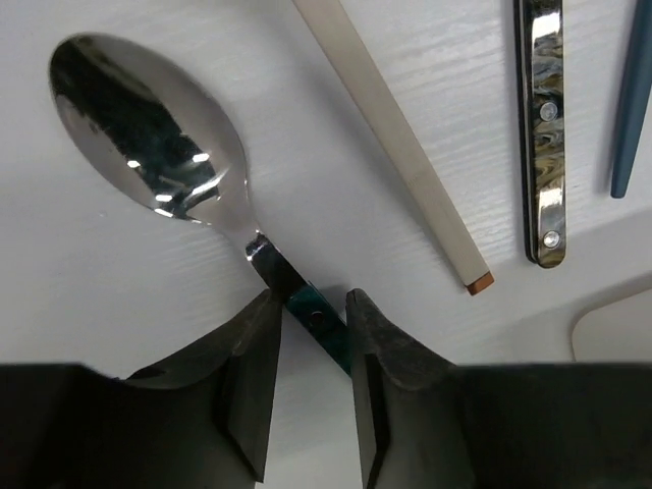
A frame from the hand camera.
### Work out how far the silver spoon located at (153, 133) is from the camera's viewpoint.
12.3 cm.

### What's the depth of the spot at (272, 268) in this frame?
14.5 cm.

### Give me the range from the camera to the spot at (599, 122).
14.5 cm.

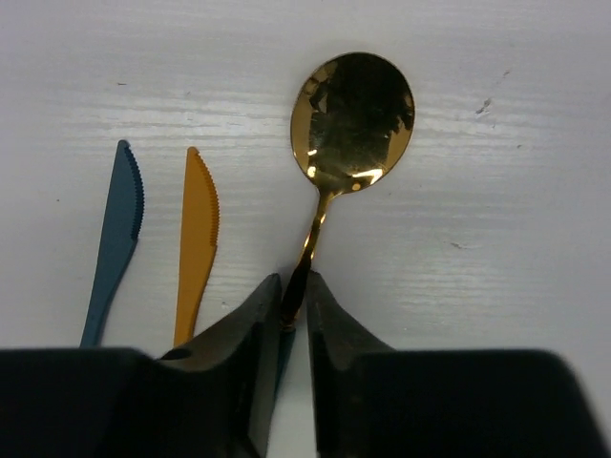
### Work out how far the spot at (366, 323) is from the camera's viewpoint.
15.3 cm.

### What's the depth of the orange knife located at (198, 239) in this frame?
14.5 cm.

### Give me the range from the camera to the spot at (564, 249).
14.1 cm.

